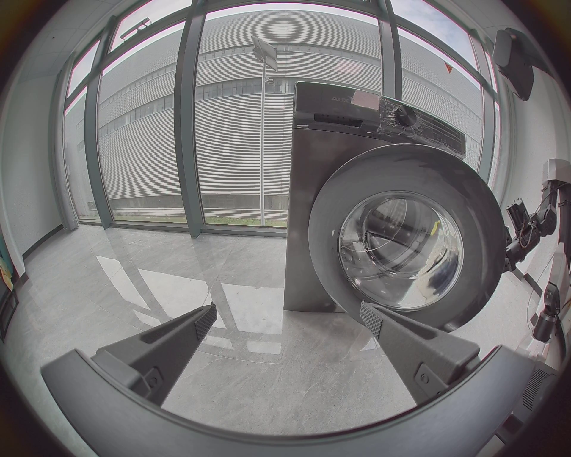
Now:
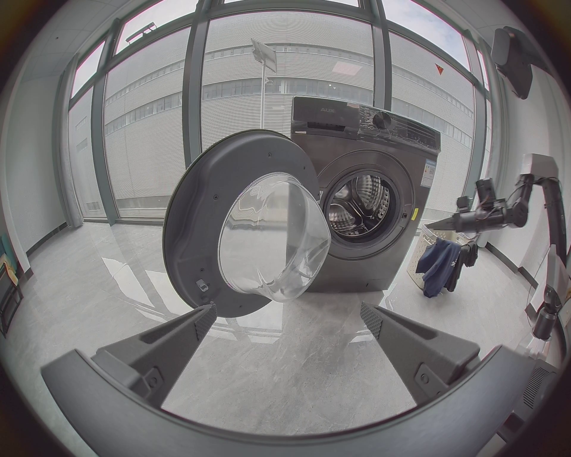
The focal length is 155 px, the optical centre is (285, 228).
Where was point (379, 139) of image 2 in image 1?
[402, 138]
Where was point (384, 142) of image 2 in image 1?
[407, 142]
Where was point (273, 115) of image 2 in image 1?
[274, 115]
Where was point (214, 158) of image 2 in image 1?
moved
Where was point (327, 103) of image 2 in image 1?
[339, 91]
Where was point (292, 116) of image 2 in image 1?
[295, 107]
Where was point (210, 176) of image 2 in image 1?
moved
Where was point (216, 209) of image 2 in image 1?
moved
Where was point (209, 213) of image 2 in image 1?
moved
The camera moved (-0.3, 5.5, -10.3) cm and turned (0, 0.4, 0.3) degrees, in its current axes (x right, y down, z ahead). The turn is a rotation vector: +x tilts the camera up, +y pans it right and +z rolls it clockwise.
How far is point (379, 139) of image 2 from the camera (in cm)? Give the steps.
In image 1: (402, 138)
Lens distortion: too large to triangulate
Estimated depth ~ 41.7 cm
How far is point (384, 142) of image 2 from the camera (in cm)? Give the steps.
In image 1: (407, 142)
Lens distortion: too large to triangulate
Estimated depth ~ 42.0 cm
